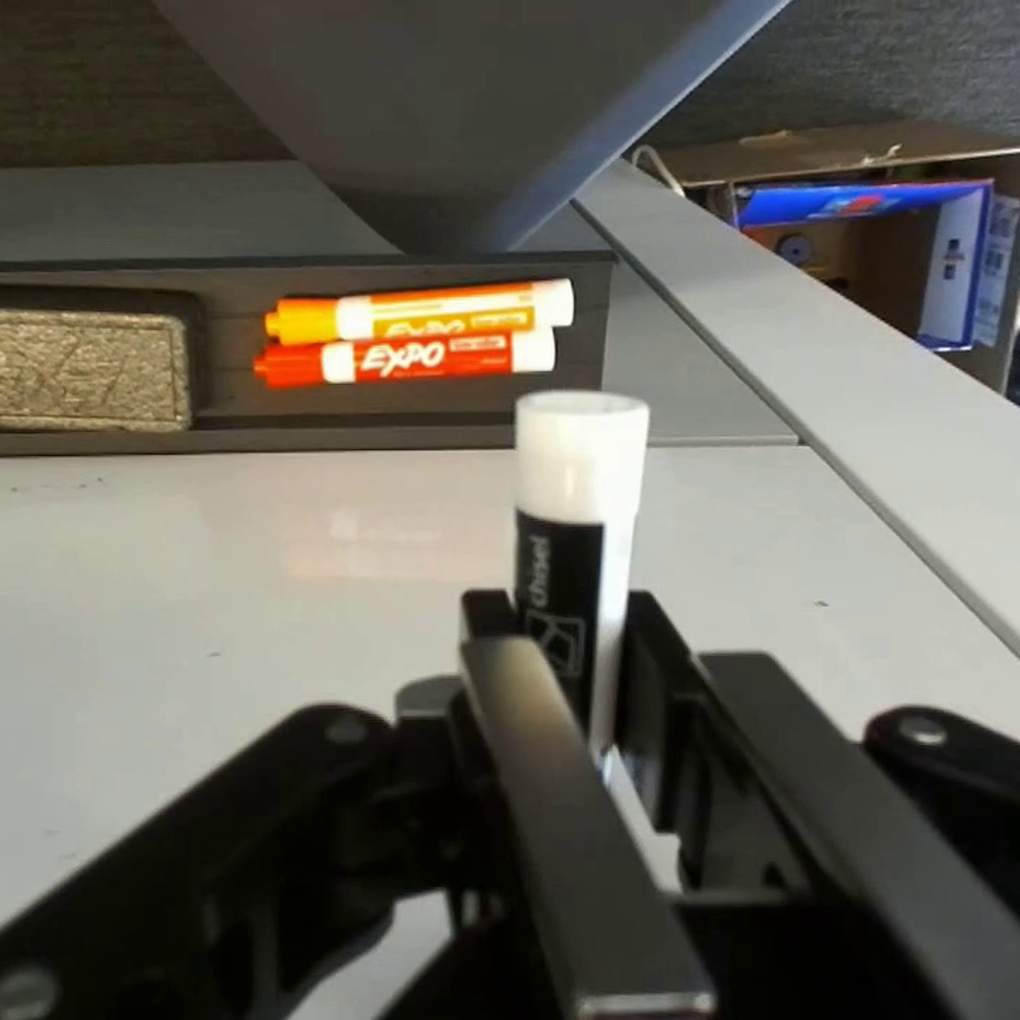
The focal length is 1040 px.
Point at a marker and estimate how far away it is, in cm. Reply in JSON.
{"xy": [580, 429], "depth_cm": 13.9}
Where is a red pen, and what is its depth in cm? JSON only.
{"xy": [342, 363], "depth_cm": 42.4}
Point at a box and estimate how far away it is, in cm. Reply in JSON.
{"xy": [876, 252], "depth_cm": 120.7}
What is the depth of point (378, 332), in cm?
41.7
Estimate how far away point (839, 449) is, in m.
0.434
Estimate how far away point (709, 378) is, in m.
0.519
